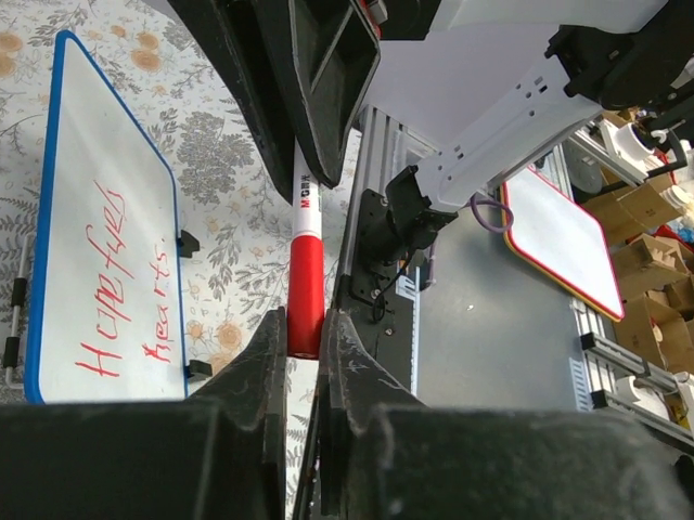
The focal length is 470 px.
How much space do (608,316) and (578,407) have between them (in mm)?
279

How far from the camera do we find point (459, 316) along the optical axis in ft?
2.372

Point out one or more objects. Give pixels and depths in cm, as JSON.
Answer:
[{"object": "red-framed board", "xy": [562, 233], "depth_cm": 100.4}]

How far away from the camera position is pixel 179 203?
1.798 ft

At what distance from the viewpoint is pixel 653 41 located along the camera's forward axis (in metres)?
0.364

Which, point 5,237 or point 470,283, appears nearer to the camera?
point 5,237

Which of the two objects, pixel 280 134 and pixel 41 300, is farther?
pixel 41 300

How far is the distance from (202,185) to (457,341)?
16.59 inches

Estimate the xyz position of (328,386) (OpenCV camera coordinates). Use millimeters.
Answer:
(-4, 23, 86)

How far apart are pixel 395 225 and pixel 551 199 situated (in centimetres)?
59.3

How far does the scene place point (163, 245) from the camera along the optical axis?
45.6 cm

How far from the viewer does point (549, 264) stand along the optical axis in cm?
90.6

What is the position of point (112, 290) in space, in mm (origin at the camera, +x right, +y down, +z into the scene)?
(-172, 23, 330)

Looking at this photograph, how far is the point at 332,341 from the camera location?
4.31 inches

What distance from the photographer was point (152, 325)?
0.384 m

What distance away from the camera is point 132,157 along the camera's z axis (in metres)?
0.427

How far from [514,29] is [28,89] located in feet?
2.260

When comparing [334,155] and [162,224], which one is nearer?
[334,155]
